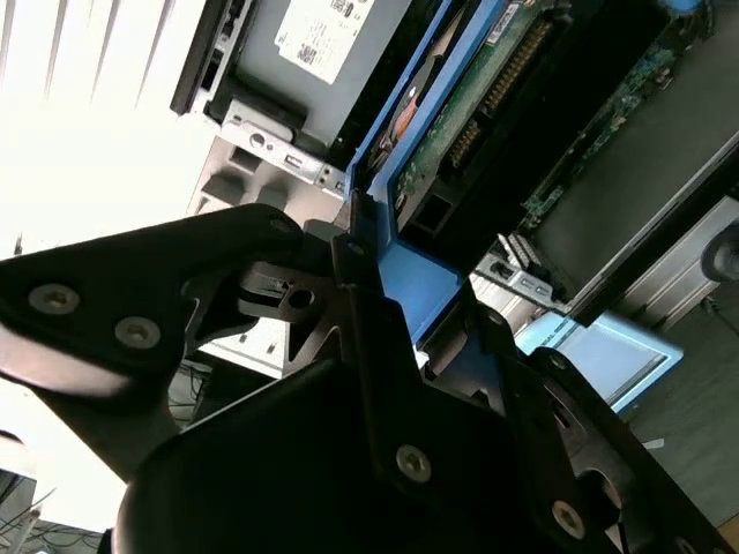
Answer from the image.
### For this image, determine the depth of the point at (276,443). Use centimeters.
6.5 cm.

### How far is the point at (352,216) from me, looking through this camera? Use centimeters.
14.2 cm.

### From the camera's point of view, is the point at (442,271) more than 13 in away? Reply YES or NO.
NO.

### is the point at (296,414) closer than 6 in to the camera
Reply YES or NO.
YES.

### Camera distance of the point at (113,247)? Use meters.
0.079 m.

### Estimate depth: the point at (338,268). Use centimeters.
10.7 cm.

